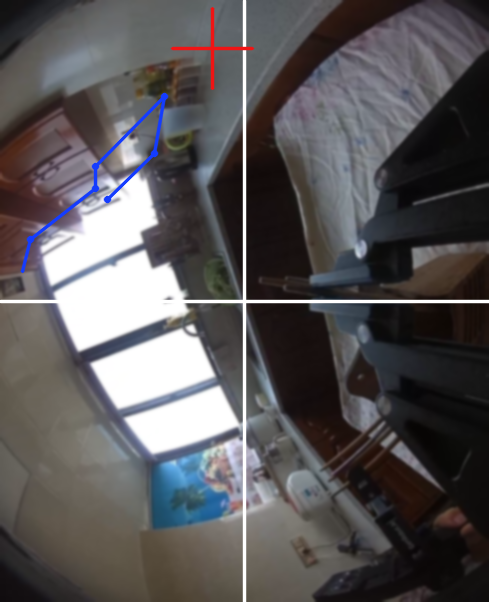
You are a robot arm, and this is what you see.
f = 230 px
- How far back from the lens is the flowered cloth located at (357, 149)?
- That's 10.3 inches.
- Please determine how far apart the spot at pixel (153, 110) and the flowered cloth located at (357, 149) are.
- About 46.8 inches.
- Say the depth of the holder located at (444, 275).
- I'd estimate 5.7 inches.
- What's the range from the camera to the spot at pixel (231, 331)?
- Approximately 68.8 inches.
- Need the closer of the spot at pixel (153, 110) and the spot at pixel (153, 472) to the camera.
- The spot at pixel (153, 110) is nearer.
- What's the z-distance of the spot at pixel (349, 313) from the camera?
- I'd estimate 3.4 inches.
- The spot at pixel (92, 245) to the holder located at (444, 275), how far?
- That's roughly 80.6 inches.
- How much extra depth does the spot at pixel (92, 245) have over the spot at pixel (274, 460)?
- That's about 7.8 inches.
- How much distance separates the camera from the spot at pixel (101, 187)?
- I'd say 40.3 inches.
